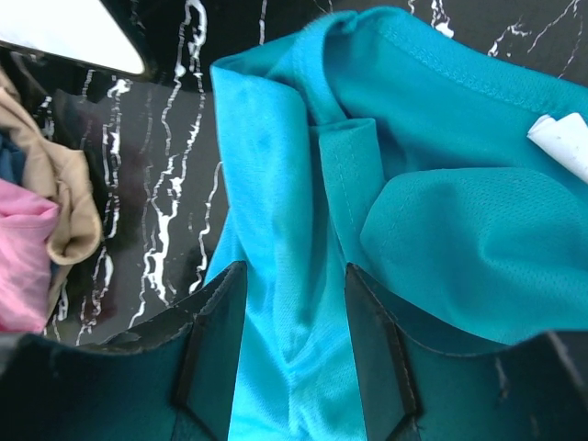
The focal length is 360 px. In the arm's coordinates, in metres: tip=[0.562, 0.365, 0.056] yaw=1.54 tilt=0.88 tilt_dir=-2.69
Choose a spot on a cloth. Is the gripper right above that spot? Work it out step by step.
Cloth: pixel (377, 149)
Where the gripper would land: (316, 261)
Error right in the picture ≈ 0.027 m
Error up in the picture ≈ 0.050 m
Picture right, in the arm's axes = (cos(yaw), sin(yaw)) = (cos(1.54), sin(1.54)) = (0.031, 1.000)
Picture up, in the arm's axes = (-sin(yaw), cos(yaw)) = (-1.000, 0.031)
Move = error right × picture right + error up × picture up = 0.027 × (0.031, 1.000) + 0.050 × (-1.000, 0.031) = (-0.049, 0.029) m
New position = tip + move = (0.562, 0.365) + (-0.049, 0.029) = (0.513, 0.394) m
Length of the move = √((-0.049)² + 0.029²) = 0.057 m
Lined up (within 0.02 m)? 0.057 ≥ 0.02, so no
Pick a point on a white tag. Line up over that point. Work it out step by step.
White tag: pixel (562, 138)
Where the gripper would land: (316, 261)
Error right in the picture ≈ 0.090 m
Error up in the picture ≈ 0.052 m
Picture right, in the arm's axes = (cos(yaw), sin(yaw)) = (cos(1.54), sin(1.54)) = (0.031, 1.000)
Picture up, in the arm's axes = (-sin(yaw), cos(yaw)) = (-1.000, 0.031)
Move = error right × picture right + error up × picture up = 0.090 × (0.031, 1.000) + 0.052 × (-1.000, 0.031) = (-0.049, 0.092) m
New position = tip + move = (0.562, 0.365) + (-0.049, 0.092) = (0.513, 0.457) m
Length of the move = √((-0.049)² + 0.092²) = 0.104 m
Lined up before the move (within 0.02 m)? 0.104 ≥ 0.02, so no
